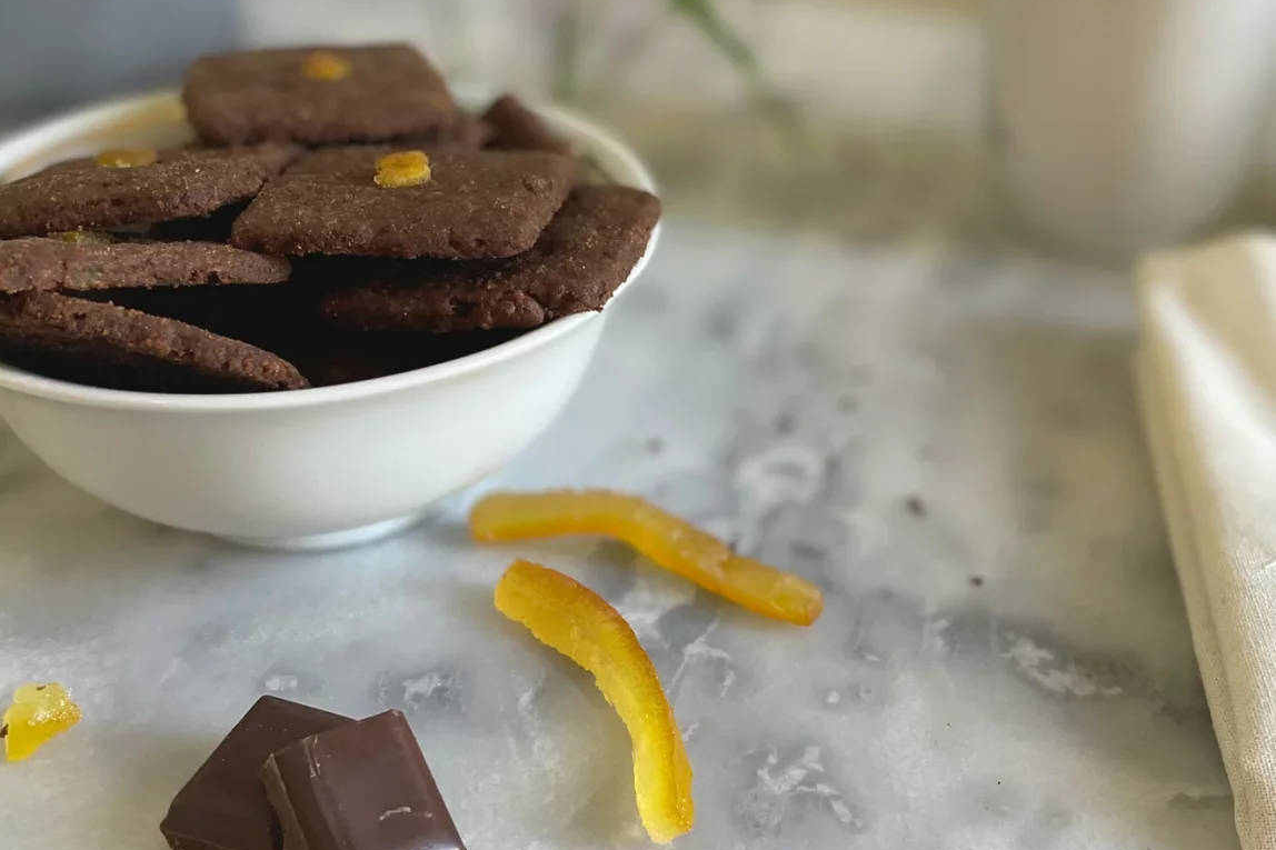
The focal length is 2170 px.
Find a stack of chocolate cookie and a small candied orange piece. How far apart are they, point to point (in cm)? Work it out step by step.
Stack of chocolate cookie: at (287, 236), depth ~ 33.1 cm
Small candied orange piece: at (650, 543), depth ~ 36.6 cm
Gap in the image plane ~ 7.6 cm
Depth gap = 36.6 - 33.1 = 3.5 cm
Total distance = sqrt(gap in the image plane**2 + depth gap**2) = sqrt(7.6**2 + 3.5**2) = 8.4 cm
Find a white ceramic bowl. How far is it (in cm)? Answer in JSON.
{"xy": [263, 437], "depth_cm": 32.8}
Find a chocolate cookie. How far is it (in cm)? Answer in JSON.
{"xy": [70, 265], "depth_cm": 31.8}
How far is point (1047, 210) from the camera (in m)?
0.466
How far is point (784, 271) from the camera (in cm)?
46.9
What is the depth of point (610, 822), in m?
0.318
